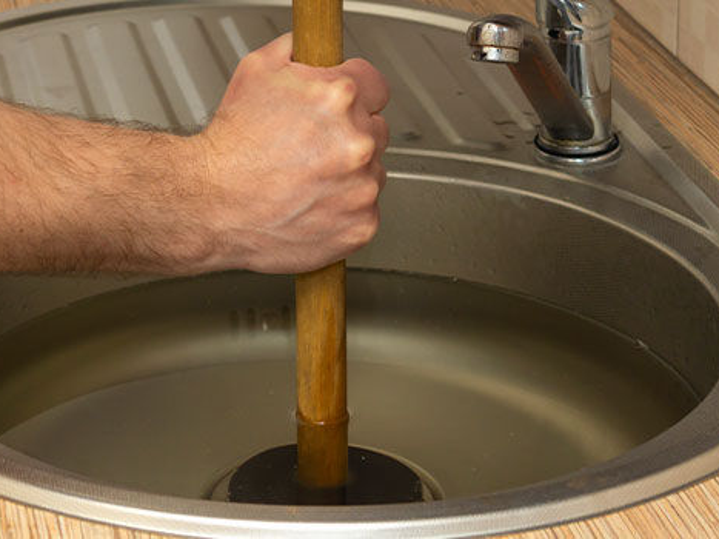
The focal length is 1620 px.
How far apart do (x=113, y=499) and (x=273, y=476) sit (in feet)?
1.01

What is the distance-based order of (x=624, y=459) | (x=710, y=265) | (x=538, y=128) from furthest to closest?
1. (x=538, y=128)
2. (x=710, y=265)
3. (x=624, y=459)

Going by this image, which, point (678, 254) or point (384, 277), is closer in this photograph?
point (678, 254)

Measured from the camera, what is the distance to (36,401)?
48.7 inches

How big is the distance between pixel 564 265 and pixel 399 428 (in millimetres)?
175

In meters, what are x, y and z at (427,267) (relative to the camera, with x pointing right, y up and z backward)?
(0.06, 0.00, -1.33)

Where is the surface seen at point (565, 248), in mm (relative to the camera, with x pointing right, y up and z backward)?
(154, 16, -1218)

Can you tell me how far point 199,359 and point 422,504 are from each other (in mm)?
525

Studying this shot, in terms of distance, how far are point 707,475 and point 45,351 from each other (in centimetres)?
62

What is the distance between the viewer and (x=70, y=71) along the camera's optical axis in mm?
1409

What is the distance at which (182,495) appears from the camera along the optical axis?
1133 mm

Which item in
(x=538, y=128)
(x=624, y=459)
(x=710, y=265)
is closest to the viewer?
(x=624, y=459)

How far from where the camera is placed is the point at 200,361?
1.31 meters

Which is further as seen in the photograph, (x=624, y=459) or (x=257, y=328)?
(x=257, y=328)

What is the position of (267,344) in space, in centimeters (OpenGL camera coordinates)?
(-8, -6, -133)

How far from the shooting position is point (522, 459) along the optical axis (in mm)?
1176

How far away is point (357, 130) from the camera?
1.01 meters

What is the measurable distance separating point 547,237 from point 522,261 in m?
0.04

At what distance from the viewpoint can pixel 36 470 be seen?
2.79ft

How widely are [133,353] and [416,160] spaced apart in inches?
10.9

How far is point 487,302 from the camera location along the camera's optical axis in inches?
51.4

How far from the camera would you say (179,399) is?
126cm

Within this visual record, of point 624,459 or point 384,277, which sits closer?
point 624,459
